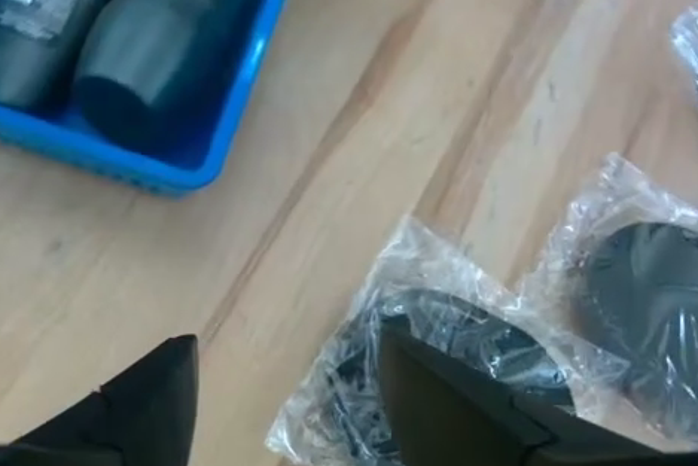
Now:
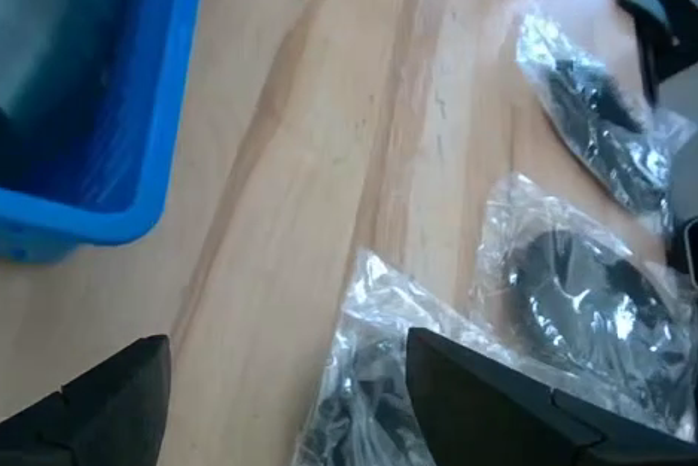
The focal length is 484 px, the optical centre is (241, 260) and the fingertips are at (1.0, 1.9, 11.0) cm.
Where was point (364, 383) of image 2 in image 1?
[381, 317]
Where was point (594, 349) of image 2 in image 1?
[656, 336]
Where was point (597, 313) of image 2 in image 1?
[675, 305]
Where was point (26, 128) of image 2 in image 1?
[161, 115]
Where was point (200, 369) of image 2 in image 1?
[266, 286]
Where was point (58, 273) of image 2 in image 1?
[182, 204]
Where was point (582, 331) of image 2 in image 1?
[648, 319]
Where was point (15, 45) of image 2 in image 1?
[158, 65]
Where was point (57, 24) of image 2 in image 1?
[186, 48]
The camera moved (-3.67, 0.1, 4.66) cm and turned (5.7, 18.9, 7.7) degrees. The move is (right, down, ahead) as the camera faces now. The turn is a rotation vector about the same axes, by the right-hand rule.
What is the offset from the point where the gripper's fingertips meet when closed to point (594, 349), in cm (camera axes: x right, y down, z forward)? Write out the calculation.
Match in image 1: (656, 336)
Lens distortion: small
Corrected for the turn = (656, 336) rotated by (-5.7, -18.9, -7.7) degrees = (445, 330)
Shift in x = 445 - 594 = -149 px
Pixels from centre = 445 - 241 = 204 px
Depth = (focal length × move right - pixels from centre × move ahead) / shift = (484 × (-3.67) - 204 × 4.66) / (-149) = (-1776.28 - 950.64) / (-149) = -2726.92 / (-149) = 18.3 cm
Right of the camera ≈ 13.6 cm
Down from the camera ≈ 3.4 cm
Offset = (right, down, depth) - fingertips = (13.6, 3.4, 18.3) - (1.0, 1.9, 11.0) = (12.6, 1.5, 7.3) cm
Between the fingers? no
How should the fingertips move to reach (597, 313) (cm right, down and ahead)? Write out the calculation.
Match in image 1: (675, 305)
Lens distortion: small
Corrected for the turn = (675, 305) rotated by (-5.7, -18.9, -7.7) degrees = (453, 302)
Shift in x = 453 - 597 = -144 px
Pixels from centre = 453 - 241 = 212 px
Depth = (focal length × move right - pixels from centre × move ahead) / shift = (484 × (-3.67) - 212 × 4.66) / (-144) = (-1776.28 - 987.92) / (-144) = -2764.2 / (-144) = 19.2 cm
Right of the camera ≈ 14.4 cm
Down from the camera ≈ 2.1 cm
Offset = (right, down, depth) - fingertips = (14.4, 2.1, 19.2) - (1.0, 1.9, 11.0) = (13.4, 0.2, 8.2) cm
Between the fingers? no
